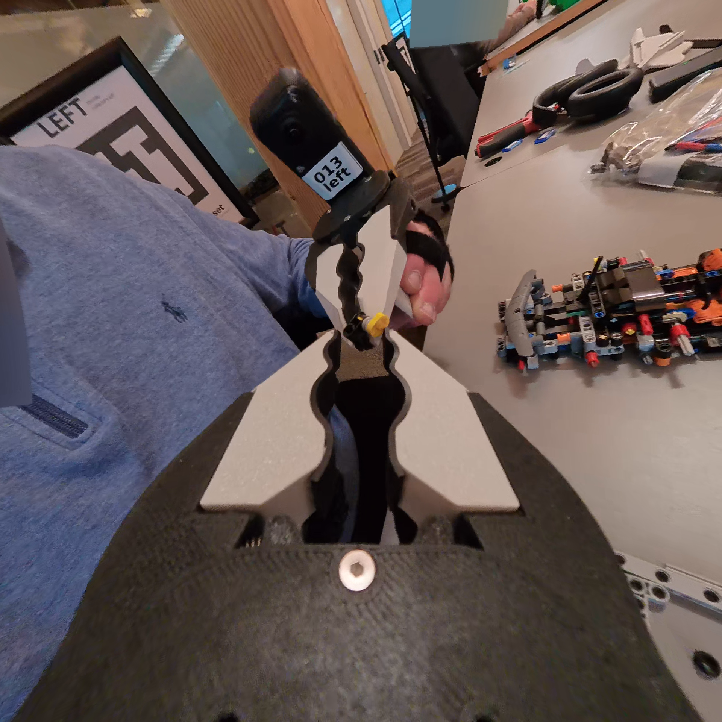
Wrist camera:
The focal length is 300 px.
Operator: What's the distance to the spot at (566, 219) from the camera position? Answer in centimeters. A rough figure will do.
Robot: 38
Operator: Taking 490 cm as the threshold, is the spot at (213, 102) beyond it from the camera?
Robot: No
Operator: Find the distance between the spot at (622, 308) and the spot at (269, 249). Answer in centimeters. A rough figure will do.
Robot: 40
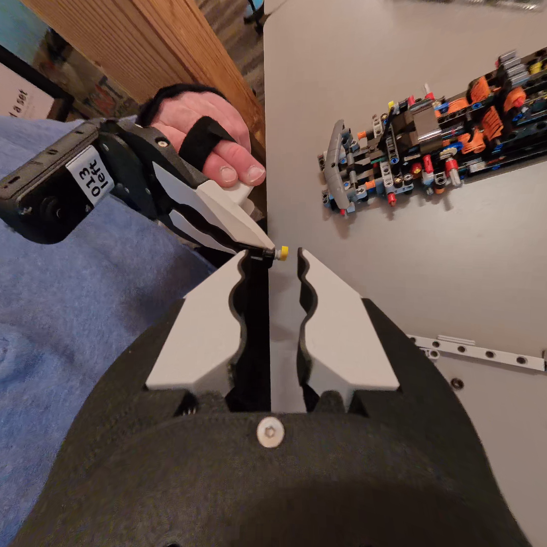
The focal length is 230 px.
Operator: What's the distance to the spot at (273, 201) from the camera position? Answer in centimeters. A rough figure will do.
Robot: 32
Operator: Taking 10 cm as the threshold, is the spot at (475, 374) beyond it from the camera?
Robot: Yes
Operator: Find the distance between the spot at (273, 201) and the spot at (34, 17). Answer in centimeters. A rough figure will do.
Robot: 333
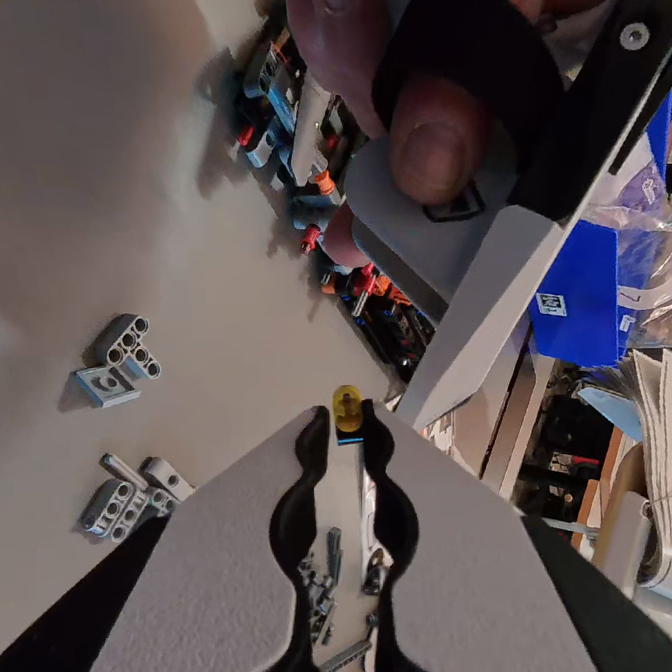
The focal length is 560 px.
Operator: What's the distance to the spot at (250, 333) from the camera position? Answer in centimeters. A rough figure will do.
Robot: 28
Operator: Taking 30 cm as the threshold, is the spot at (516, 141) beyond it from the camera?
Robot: No
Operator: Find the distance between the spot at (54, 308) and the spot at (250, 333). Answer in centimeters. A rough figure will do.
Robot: 10
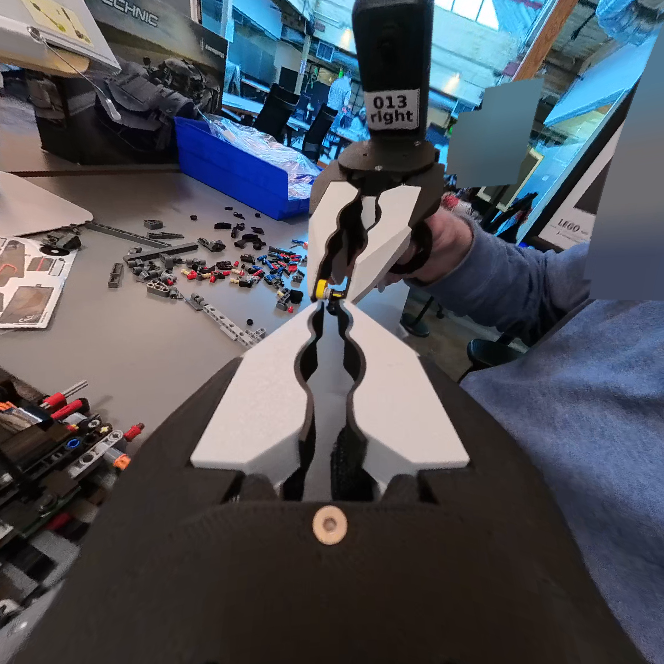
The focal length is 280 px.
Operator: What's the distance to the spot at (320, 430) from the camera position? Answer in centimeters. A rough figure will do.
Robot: 25
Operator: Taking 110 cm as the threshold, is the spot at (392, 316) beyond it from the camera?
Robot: No
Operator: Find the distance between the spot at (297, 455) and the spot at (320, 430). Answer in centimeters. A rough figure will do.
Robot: 19
